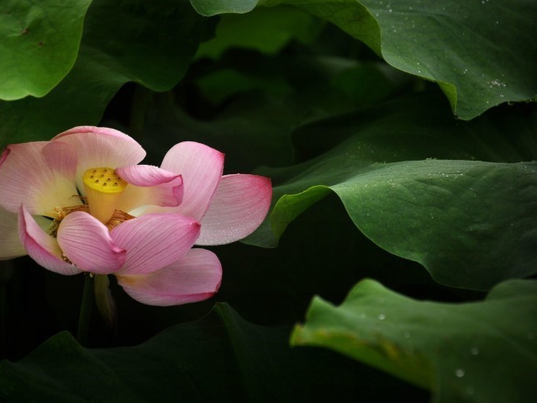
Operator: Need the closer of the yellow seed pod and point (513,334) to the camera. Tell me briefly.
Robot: Point (513,334) is closer to the camera.
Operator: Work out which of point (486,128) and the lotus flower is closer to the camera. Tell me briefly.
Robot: The lotus flower.
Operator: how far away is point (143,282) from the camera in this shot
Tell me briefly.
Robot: Estimated at 60.9 centimetres.
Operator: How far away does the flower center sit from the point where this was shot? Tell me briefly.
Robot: I'd say 62.3 centimetres.
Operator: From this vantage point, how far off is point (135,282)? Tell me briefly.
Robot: Depth: 60.9 centimetres.
